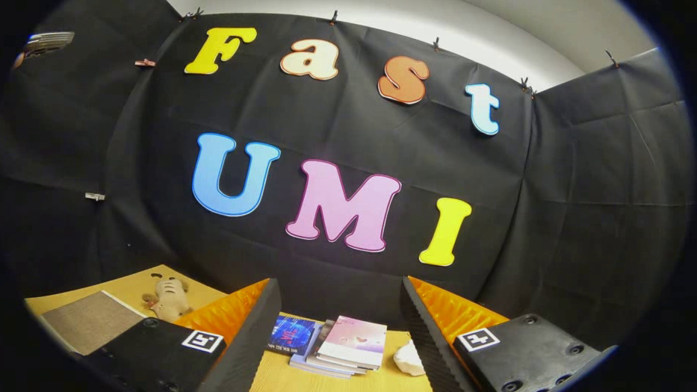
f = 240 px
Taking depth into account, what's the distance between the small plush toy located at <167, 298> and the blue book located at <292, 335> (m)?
0.393 metres

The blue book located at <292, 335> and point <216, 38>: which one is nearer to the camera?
the blue book located at <292, 335>

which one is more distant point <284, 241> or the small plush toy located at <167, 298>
point <284, 241>

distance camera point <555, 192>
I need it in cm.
74.7 centimetres

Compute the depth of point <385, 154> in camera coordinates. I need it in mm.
869 millimetres

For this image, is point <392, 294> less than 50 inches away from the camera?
yes

